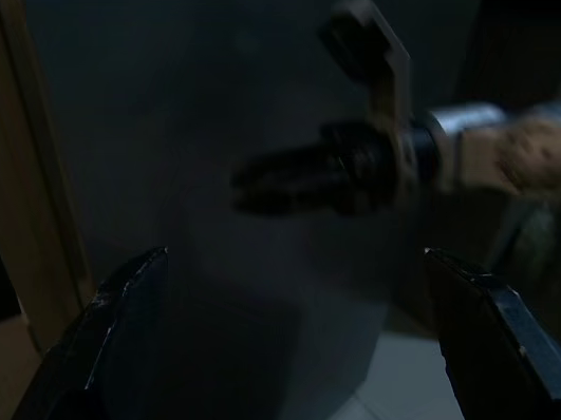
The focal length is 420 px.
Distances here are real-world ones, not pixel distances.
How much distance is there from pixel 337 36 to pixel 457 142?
0.388 feet

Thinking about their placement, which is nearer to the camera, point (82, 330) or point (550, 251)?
point (82, 330)

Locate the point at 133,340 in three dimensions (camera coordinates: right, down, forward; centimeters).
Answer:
(-2.8, 2.5, 8.1)

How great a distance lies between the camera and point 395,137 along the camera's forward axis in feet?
0.989

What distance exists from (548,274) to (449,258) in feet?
3.150

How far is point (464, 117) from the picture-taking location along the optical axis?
317mm

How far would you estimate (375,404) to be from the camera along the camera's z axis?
0.938m

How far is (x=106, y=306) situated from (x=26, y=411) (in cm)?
2.1

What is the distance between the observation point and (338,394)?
0.874m

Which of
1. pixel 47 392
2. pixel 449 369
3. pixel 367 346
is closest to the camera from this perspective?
pixel 47 392

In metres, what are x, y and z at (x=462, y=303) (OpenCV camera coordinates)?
(0.038, 0.019, 0.089)

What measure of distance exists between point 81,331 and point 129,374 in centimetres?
1.3

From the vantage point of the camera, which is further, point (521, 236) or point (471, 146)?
point (521, 236)

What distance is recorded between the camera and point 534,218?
93.6cm

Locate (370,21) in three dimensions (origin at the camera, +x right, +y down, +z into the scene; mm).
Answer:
(55, -115, 261)

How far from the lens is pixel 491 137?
0.301 metres

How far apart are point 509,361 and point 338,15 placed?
24.2 centimetres

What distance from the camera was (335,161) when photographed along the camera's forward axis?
0.300 m

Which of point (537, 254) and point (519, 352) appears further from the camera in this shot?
point (537, 254)

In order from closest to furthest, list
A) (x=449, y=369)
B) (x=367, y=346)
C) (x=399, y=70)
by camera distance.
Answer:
(x=449, y=369) → (x=399, y=70) → (x=367, y=346)

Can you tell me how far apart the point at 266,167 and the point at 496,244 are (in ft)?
2.701

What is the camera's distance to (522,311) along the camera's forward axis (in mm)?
77

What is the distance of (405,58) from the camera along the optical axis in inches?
10.95
